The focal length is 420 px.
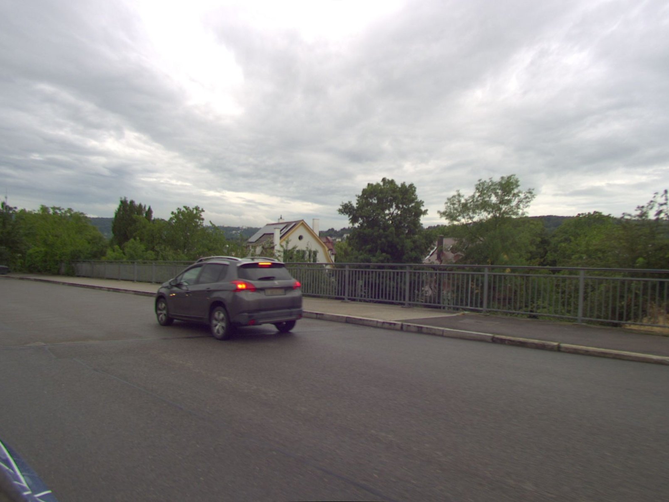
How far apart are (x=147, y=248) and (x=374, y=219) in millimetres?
18639

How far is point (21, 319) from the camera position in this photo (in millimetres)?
10516

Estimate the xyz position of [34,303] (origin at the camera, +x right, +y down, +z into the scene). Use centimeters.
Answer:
(-1038, 178, 1462)

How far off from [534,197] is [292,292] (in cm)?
3393

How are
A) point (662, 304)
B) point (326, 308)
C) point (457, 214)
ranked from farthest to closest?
point (457, 214)
point (662, 304)
point (326, 308)

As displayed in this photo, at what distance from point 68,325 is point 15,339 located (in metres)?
1.85

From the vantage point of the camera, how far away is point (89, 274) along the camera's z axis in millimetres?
29008

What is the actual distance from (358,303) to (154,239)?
30636 millimetres

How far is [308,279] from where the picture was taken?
739 centimetres

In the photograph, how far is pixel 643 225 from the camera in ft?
33.3

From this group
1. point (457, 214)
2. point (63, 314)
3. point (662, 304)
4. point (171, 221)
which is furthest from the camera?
point (457, 214)

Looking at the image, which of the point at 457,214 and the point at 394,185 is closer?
the point at 394,185

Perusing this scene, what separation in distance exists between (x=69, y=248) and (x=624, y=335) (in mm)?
36353

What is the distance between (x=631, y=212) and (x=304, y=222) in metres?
39.4

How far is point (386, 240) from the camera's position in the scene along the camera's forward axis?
31.6 m

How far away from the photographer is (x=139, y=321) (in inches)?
404

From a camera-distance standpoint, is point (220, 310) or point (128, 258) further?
point (128, 258)

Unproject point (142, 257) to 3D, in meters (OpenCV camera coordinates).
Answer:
(-13.17, 0.44, 28.86)

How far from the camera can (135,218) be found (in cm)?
3336

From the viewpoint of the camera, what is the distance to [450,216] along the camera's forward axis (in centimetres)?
3663

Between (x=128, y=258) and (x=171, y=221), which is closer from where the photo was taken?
(x=128, y=258)

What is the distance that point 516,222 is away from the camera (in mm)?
35102

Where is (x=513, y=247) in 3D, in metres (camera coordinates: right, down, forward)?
(15.41, -0.27, 35.69)
